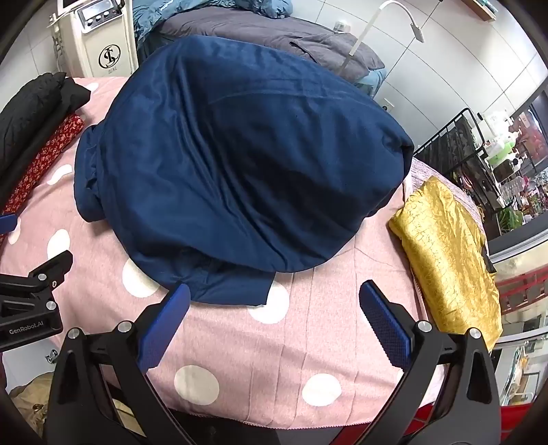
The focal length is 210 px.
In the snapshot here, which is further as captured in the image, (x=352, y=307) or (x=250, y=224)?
(x=352, y=307)

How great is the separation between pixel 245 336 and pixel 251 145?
0.870 feet

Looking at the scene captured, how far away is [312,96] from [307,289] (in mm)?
286

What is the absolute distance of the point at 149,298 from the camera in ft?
0.87

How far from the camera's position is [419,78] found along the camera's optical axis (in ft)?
2.73

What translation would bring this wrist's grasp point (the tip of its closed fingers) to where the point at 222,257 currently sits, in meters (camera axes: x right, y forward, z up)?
(-0.064, 0.124, -0.008)

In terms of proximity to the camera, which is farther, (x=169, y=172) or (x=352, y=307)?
(x=352, y=307)

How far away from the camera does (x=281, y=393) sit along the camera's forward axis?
0.840 feet

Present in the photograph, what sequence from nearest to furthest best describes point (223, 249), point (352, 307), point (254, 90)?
1. point (254, 90)
2. point (223, 249)
3. point (352, 307)

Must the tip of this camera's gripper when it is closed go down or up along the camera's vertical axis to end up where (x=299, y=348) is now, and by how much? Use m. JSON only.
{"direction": "down", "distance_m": 0.167}

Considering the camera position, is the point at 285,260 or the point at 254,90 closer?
the point at 254,90

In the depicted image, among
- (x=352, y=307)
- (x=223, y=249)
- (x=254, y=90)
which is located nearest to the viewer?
(x=254, y=90)

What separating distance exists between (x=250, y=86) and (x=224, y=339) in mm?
340

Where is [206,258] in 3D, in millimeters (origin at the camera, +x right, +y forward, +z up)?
(-92, 277, -49)

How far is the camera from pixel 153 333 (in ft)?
0.22

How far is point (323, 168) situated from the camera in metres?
0.21

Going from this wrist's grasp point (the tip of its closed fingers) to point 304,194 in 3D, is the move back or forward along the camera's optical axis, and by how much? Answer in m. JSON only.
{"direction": "forward", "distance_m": 0.109}

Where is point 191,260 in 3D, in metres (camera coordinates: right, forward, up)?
(-0.110, 0.265, -0.052)

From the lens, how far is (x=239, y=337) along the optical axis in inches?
11.07

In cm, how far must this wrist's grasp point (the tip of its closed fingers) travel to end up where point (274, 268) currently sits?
15.5

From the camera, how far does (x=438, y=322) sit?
0.32 meters

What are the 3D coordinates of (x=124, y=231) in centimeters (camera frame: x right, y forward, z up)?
(-19.1, 22.1, -1.1)

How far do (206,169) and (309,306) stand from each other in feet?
0.87

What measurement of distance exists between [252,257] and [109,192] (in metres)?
0.22

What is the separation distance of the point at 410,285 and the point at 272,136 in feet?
1.38

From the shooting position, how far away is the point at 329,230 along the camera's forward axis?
273 mm

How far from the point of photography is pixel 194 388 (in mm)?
229
